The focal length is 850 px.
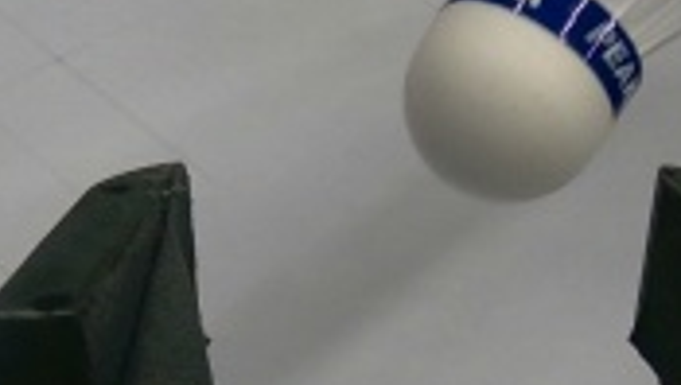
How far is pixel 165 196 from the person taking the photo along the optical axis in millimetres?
100

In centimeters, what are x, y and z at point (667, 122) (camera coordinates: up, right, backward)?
(2.4, 11.4, -29.4)

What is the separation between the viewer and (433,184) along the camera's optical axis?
259mm

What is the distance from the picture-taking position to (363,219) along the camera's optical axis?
9.68 inches

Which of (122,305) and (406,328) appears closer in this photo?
(122,305)

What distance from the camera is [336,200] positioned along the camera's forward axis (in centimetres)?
25.0

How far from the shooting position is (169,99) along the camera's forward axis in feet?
0.89

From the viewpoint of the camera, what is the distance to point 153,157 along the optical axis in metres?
0.25

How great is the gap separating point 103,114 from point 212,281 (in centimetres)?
7.1

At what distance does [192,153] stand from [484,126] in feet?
0.53

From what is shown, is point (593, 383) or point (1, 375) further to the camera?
point (593, 383)

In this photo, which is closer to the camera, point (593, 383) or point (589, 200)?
point (593, 383)

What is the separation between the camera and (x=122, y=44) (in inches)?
11.26

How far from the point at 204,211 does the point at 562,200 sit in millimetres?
109

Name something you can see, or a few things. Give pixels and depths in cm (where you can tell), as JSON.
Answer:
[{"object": "blue band", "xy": [535, 5]}, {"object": "cork", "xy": [515, 110], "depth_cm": 10.5}]

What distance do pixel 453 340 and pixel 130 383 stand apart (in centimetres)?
14.6

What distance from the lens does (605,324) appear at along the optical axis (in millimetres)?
230

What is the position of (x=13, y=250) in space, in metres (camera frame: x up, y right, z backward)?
(-0.016, -0.085, -0.223)
